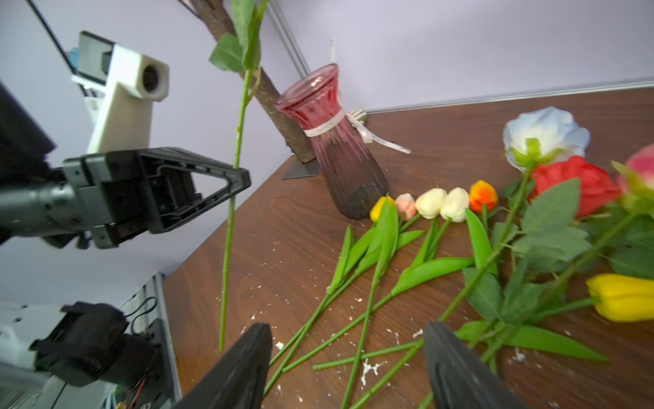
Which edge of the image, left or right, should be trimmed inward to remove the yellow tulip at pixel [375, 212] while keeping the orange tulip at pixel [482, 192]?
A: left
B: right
A: left
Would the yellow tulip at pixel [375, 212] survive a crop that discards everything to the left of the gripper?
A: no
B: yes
B: yes
